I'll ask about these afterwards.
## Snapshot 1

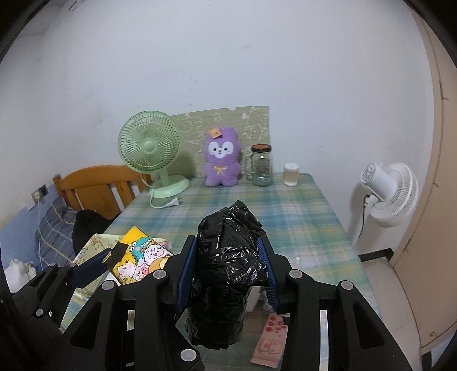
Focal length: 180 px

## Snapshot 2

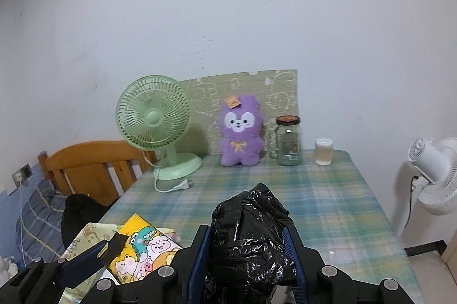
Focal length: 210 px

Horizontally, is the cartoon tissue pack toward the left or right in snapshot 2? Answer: left
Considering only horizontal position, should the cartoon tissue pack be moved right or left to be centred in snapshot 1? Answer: right
